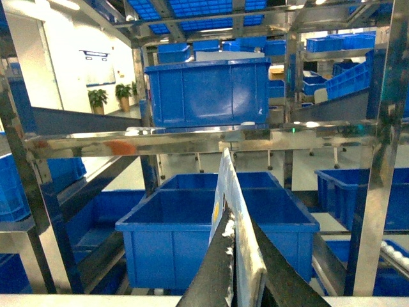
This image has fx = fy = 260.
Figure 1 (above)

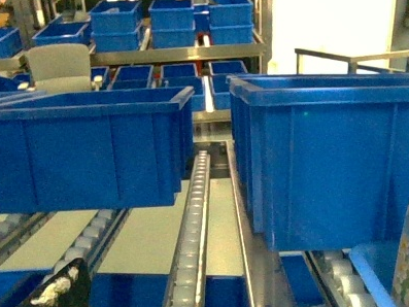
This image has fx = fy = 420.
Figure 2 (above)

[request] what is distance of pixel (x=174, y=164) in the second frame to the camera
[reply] 691 mm.
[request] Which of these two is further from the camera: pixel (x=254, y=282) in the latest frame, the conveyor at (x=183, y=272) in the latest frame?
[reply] The conveyor at (x=183, y=272) in the latest frame.
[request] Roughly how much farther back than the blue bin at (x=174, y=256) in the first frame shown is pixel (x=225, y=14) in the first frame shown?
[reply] 219 mm.
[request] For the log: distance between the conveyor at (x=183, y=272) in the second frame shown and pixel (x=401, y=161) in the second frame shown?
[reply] 260 mm.
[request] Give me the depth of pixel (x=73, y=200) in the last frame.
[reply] 679 mm.
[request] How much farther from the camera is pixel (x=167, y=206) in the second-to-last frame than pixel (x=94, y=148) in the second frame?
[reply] 294 mm.
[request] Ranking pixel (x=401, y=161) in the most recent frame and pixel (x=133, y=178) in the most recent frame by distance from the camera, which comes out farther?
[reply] Pixel (x=133, y=178) in the most recent frame.
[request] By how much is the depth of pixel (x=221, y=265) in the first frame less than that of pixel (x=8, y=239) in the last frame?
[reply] 560 mm.
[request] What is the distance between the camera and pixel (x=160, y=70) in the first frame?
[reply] 706 mm.
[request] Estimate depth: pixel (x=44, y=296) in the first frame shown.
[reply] 564 mm.
